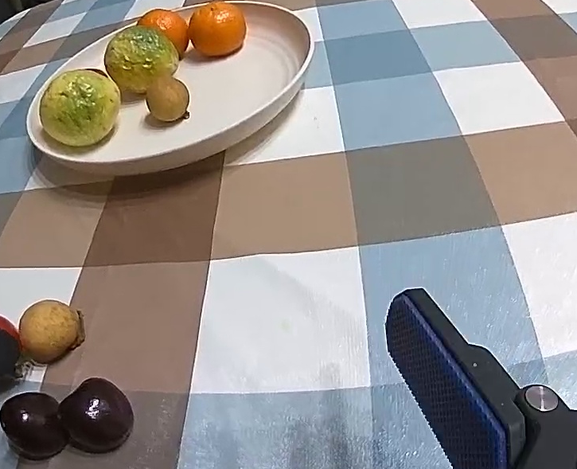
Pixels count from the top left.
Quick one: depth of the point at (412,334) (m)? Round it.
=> 0.11 meters.
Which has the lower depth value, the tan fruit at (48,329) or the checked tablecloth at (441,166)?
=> The tan fruit.
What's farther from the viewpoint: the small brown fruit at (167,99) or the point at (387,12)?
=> The point at (387,12).
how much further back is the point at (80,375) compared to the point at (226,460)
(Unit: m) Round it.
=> 0.03 meters.
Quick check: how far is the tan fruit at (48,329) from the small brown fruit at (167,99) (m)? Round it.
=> 0.16 meters.
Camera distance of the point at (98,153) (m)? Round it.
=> 0.28 meters.
